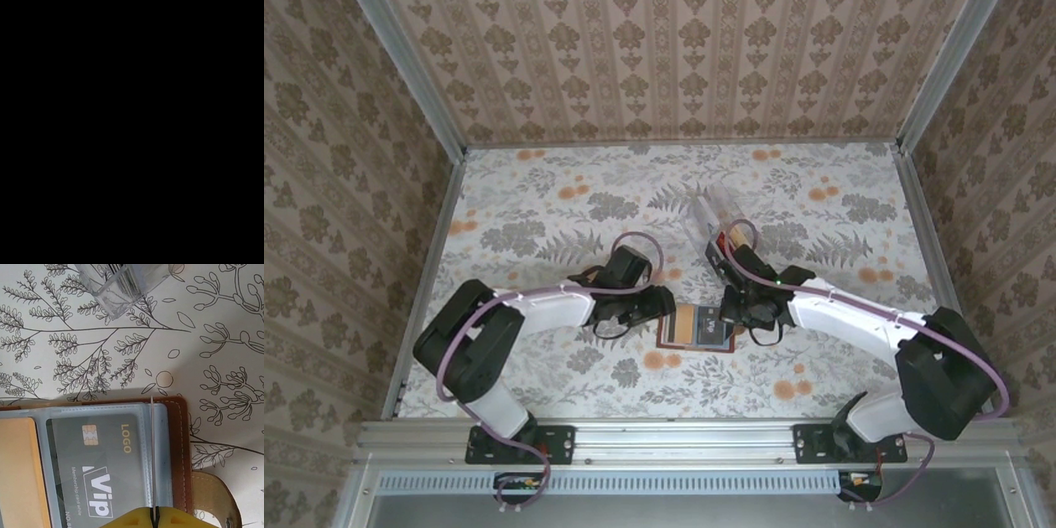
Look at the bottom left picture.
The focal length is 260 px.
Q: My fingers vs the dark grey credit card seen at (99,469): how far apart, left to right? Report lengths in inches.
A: 1.1 in left
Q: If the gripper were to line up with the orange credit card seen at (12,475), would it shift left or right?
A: left
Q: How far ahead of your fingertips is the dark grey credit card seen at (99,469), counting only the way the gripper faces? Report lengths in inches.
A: 1.9 in
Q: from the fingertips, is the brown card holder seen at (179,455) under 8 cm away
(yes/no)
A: yes
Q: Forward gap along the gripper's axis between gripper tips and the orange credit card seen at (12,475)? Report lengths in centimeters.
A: 6.3 cm
